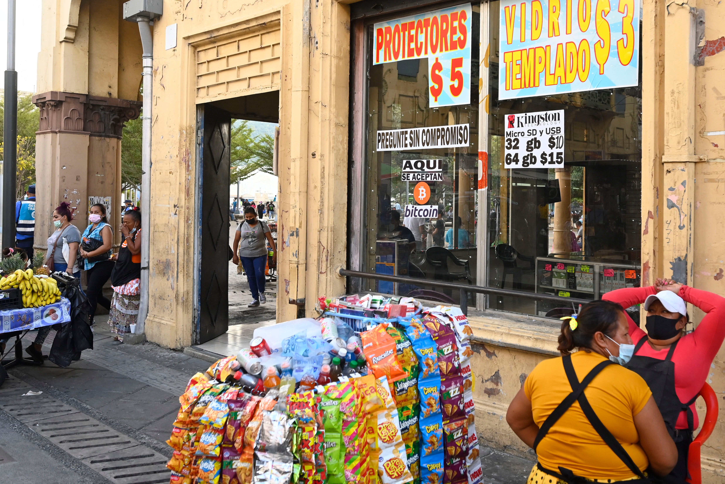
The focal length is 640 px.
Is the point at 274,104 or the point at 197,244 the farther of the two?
the point at 274,104

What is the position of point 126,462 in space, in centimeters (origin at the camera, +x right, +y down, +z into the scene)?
(-177, 165, 476)

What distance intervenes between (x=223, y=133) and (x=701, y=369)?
7.02 metres

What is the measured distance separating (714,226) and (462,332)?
1.73 meters

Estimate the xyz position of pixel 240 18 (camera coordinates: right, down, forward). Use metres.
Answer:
(-1.42, -2.60, 7.41)

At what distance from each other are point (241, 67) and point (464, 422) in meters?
5.50

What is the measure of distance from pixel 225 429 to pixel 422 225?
3476 mm

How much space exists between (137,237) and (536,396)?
7.31m

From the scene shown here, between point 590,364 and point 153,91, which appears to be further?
point 153,91

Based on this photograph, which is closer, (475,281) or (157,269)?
(475,281)

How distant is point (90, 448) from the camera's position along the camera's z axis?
501 centimetres

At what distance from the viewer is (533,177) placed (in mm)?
5414

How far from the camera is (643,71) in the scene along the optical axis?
14.2ft

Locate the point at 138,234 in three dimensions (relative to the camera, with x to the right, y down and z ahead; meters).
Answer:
(-3.12, -0.10, 8.87)

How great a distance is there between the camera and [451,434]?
3.66 m

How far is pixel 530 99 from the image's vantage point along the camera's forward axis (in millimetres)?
5262

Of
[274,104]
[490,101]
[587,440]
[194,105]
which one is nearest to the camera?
[587,440]

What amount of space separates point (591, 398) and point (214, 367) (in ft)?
6.37

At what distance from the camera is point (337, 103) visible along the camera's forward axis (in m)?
6.46

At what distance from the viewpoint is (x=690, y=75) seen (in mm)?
4039

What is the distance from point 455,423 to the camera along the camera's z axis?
368cm

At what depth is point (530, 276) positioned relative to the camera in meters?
5.40

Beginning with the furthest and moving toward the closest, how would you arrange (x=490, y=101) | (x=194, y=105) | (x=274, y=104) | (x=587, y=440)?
(x=274, y=104)
(x=194, y=105)
(x=490, y=101)
(x=587, y=440)
